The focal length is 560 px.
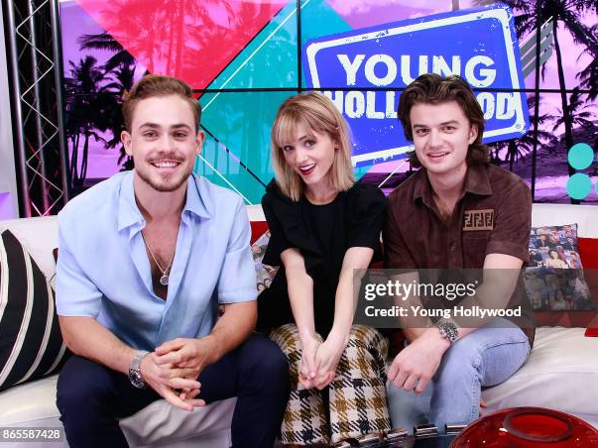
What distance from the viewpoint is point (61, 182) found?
3.72 m

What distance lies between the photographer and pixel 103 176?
4.12m

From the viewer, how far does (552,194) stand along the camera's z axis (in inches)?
174

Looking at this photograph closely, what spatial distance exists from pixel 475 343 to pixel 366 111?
285cm

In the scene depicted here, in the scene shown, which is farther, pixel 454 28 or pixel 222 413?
pixel 454 28

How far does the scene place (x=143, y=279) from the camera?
5.03ft

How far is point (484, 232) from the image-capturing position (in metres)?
1.65

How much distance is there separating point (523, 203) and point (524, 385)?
0.53m

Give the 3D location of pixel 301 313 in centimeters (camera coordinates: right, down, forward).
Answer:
(1, 26, 161)

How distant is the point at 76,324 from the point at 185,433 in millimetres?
433

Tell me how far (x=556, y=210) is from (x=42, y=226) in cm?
205

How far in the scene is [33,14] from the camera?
3.47m

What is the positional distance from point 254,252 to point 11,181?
2.15 meters

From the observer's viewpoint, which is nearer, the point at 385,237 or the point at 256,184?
the point at 385,237

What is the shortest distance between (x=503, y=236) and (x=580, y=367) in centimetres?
47

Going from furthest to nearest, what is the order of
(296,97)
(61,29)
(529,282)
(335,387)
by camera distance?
(61,29) > (529,282) > (296,97) > (335,387)

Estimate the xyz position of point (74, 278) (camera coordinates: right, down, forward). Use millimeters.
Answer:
(-598, 144, 1504)

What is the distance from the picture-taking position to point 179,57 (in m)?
4.00

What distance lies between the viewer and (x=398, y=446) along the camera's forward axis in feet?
3.27

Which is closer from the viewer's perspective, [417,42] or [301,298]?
[301,298]

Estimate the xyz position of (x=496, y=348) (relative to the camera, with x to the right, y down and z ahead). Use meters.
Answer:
(0.53, 0.34, 1.53)

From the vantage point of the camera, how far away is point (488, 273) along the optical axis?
5.15 ft

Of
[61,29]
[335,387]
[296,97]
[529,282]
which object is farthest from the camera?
[61,29]
